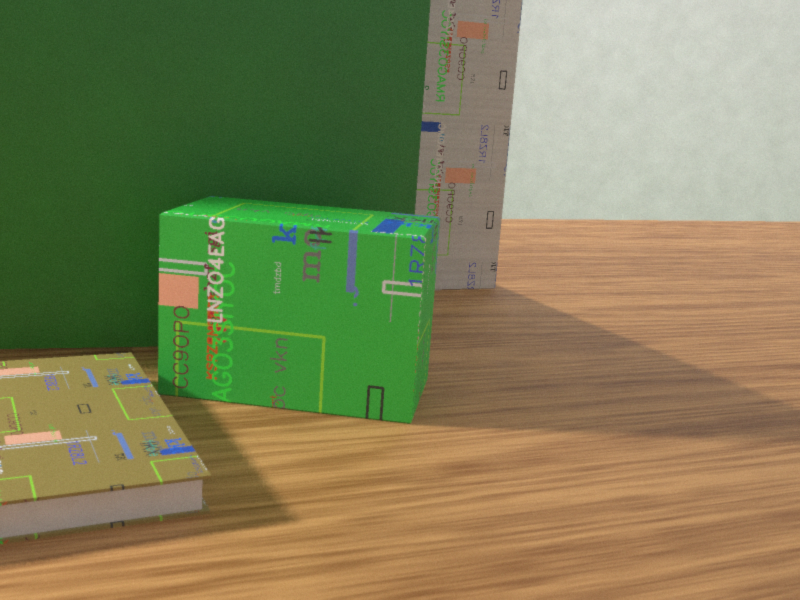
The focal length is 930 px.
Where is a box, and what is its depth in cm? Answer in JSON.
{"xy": [296, 306], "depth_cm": 33.4}
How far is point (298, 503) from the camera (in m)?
0.271
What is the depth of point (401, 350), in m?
0.332
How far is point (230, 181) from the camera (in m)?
0.393
